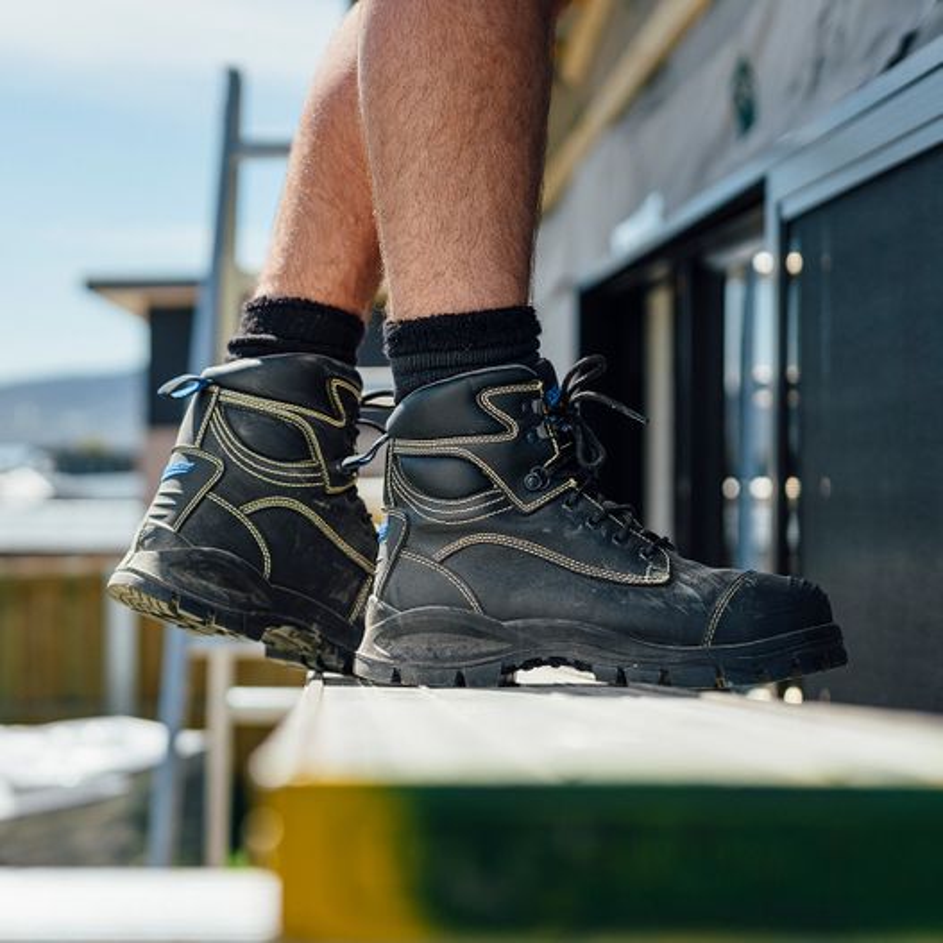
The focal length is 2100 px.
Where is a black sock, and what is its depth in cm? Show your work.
Location: (458, 344)
Edges: (389, 356), (539, 330)
Apparent size = √((539 − 389)² + (356 − 330)²) = 152 px
Actual size ≈ 9.6 cm
Distance from the camera = focal length × actual size ÷ apparent size = 2100 × 9.6 ÷ 152 = 132.6 cm
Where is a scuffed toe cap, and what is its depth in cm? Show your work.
Location: (766, 609)
Edges: (709, 620), (827, 596)
Apparent size = √((827 − 709)² + (620 − 596)²) = 120 px
Actual size ≈ 7.7 cm
Distance from the camera = focal length × actual size ÷ apparent size = 2100 × 7.7 ÷ 120 = 134.8 cm
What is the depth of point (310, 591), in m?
1.429
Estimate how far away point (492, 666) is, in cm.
131.9
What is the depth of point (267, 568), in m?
1.415
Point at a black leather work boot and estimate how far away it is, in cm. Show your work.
Location: (555, 559)
Edges: (387, 484), (834, 666)
Apparent size = √((834 − 387)² + (666 − 484)²) = 483 px
Actual size ≈ 30.6 cm
Distance from the camera = focal length × actual size ÷ apparent size = 2100 × 30.6 ÷ 483 = 133.0 cm
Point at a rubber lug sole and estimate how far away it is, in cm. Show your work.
Location: (519, 652)
Edges: (362, 645), (845, 662)
Apparent size = √((845 − 362)² + (662 − 645)²) = 483 px
Actual size ≈ 30.5 cm
Distance from the camera = focal length × actual size ÷ apparent size = 2100 × 30.5 ÷ 483 = 132.6 cm
